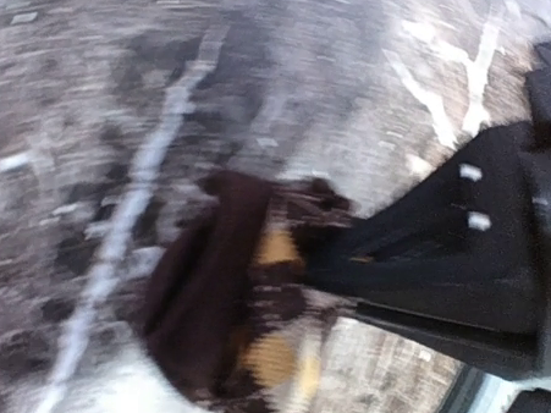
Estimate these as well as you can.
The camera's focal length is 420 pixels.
camera to pixel (x=5, y=199) distance pls
(in cm) Answer: 10.4 centimetres.
What depth does the camera see pixel (x=549, y=37) at, in cm? Answer: 37.7 centimetres.
Could you estimate how far pixel (x=281, y=193) is from the camera, in cm? Answer: 14.5 centimetres.
quick check: pixel (x=246, y=201) or pixel (x=490, y=38) closer to cam? Answer: Pixel (x=246, y=201).
I need to know if pixel (x=114, y=157) is closer than 30 centimetres to the camera. Reply YES or NO. Answer: YES.
Does pixel (x=95, y=122) sit beyond the 30 centimetres mark from the camera? Reply YES or NO. Answer: NO.
What's the spatial distance between pixel (x=114, y=157) and pixel (x=5, y=199), in cm? Answer: 3.7 centimetres.
